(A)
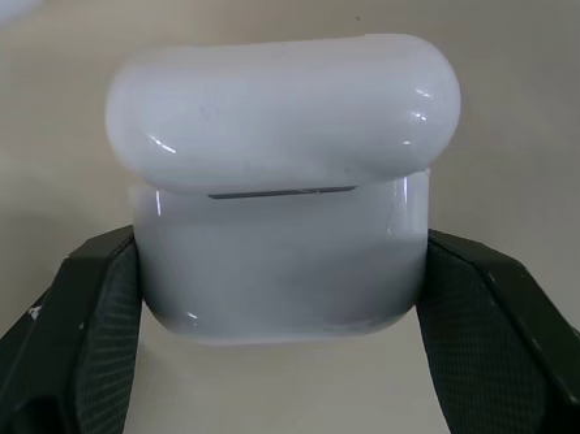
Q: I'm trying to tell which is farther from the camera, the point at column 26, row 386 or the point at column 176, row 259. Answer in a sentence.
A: The point at column 176, row 259 lies farther out.
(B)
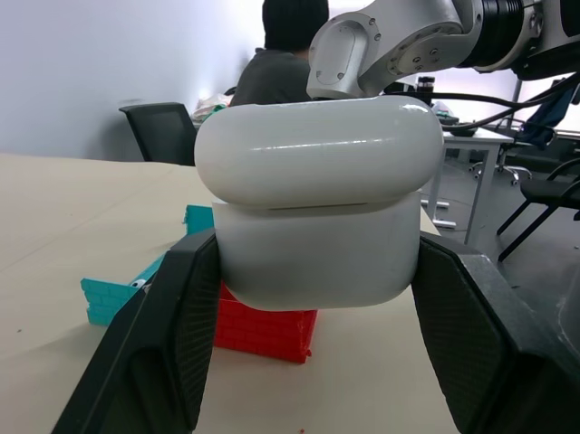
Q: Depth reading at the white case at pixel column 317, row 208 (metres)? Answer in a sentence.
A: Its depth is about 0.081 m.
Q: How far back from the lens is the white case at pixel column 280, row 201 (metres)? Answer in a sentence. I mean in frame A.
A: The white case at pixel column 280, row 201 sits about 0.080 m away.
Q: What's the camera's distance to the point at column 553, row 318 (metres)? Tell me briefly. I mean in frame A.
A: Close to 0.070 m.
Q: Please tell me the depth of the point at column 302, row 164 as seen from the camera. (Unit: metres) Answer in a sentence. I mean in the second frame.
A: It's about 0.074 m away.
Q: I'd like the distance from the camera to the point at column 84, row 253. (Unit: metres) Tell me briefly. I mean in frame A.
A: Around 0.079 m.
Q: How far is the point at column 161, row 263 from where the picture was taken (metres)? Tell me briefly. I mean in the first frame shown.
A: Roughly 0.084 m.
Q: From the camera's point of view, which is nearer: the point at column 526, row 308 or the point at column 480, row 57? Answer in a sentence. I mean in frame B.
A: The point at column 526, row 308 sits closer.
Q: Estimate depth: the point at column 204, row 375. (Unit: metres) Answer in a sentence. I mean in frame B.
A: I'd say 0.075 m.
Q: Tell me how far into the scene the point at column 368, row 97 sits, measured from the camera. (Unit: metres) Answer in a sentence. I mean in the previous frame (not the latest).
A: The depth is 0.068 m.
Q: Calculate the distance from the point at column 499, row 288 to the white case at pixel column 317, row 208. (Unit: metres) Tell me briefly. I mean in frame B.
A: Roughly 0.039 m.
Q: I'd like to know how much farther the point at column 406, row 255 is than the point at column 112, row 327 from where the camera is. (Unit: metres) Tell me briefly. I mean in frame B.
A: Just about 0.021 m.
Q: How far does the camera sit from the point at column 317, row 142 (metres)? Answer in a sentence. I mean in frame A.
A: The point at column 317, row 142 sits about 0.068 m away.
